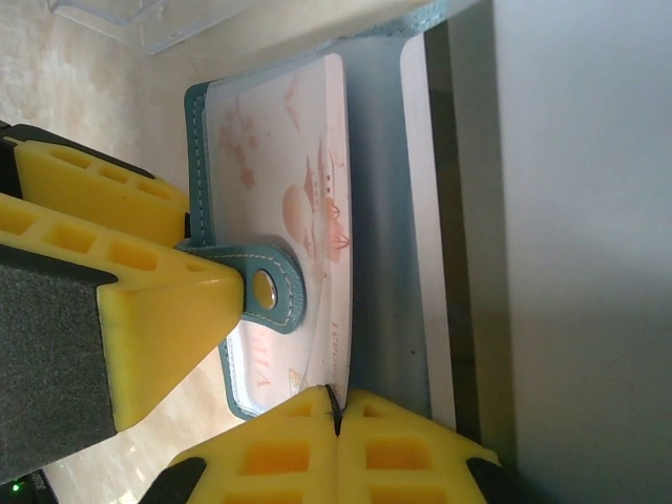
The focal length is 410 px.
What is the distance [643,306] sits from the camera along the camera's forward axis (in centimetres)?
6.2

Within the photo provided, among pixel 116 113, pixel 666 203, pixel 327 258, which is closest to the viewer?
pixel 666 203

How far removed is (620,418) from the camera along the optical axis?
6.6 cm

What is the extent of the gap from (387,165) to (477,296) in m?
0.030

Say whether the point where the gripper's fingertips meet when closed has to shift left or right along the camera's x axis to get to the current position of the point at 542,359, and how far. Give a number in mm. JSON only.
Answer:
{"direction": "right", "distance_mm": 36}

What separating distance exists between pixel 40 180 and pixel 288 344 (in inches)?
3.16

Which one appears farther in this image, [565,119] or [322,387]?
[322,387]

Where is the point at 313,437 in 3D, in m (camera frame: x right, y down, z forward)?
(-0.004, 0.031, 0.070)

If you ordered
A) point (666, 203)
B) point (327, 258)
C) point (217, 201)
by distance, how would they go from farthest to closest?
point (217, 201), point (327, 258), point (666, 203)

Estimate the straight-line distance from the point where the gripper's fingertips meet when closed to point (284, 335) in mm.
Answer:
22

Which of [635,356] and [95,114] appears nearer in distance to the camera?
[635,356]

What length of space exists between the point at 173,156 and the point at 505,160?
0.118 m

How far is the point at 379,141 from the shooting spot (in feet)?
0.256

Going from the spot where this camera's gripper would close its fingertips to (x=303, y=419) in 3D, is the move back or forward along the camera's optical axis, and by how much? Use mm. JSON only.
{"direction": "back", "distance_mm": 17}

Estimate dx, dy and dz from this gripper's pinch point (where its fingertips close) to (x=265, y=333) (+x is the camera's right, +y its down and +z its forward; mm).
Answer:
(-19, -16, 13)

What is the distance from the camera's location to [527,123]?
0.228 feet

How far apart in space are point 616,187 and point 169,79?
0.140 m

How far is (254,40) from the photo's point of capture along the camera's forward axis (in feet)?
0.368

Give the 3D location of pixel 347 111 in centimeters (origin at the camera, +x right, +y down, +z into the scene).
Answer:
(0.2, -2.7, 7.6)

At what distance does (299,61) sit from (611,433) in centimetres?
8.8

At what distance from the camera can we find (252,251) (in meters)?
0.097

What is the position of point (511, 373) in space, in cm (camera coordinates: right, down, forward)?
(3.3, 2.2, 7.6)

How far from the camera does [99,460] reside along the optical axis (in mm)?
254

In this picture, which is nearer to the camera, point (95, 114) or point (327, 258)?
point (327, 258)

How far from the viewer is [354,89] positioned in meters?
0.078

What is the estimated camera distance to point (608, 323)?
65 millimetres
